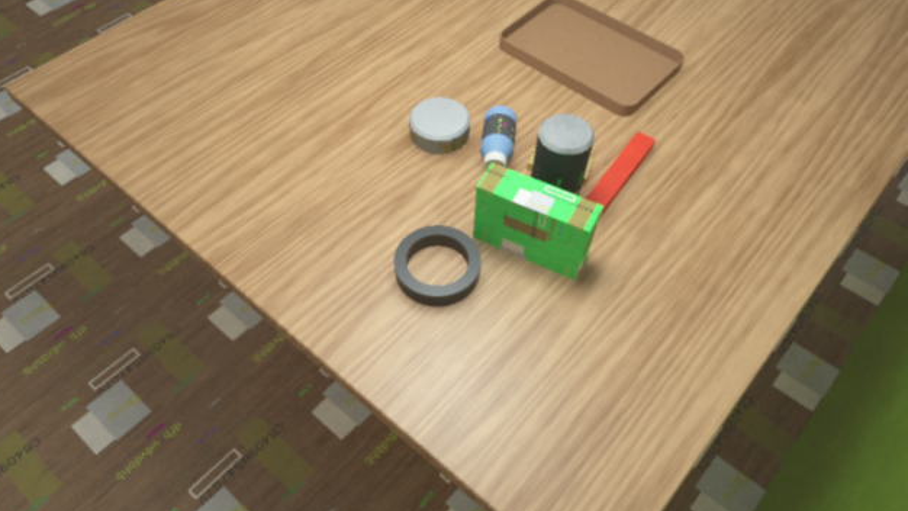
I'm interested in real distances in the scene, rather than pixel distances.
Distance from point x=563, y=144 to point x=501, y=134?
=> 139 millimetres
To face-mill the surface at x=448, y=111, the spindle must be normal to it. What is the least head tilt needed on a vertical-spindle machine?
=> 0°
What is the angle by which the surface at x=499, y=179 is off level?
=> 0°
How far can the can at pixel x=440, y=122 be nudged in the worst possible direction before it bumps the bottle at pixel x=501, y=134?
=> 18 millimetres
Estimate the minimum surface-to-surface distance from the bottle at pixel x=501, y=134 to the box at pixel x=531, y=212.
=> 64 millimetres
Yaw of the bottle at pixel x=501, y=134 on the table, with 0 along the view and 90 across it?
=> 6°
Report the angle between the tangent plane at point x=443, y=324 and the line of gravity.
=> 90°
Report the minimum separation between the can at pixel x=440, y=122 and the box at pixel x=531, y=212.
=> 117 millimetres
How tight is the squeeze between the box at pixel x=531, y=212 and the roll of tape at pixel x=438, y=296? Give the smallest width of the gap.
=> 16 millimetres
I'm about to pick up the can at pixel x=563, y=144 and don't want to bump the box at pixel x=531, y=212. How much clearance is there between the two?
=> 29 millimetres
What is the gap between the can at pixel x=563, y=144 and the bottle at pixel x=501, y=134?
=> 38 millimetres
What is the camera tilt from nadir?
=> 36°
